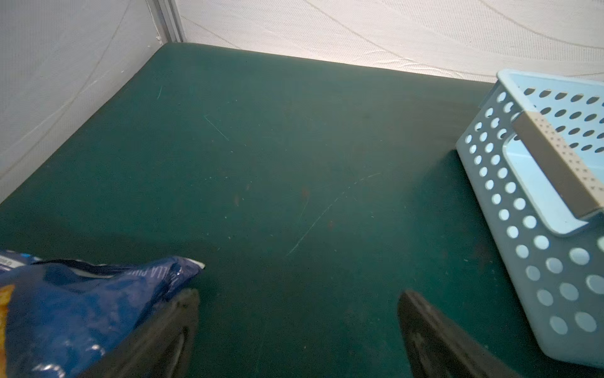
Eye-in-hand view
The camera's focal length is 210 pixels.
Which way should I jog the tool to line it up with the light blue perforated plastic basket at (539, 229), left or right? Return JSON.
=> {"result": "right"}
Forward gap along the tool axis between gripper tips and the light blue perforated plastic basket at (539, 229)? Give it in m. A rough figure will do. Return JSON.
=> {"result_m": 0.05}
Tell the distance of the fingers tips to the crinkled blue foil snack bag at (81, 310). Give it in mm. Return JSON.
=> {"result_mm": 98}
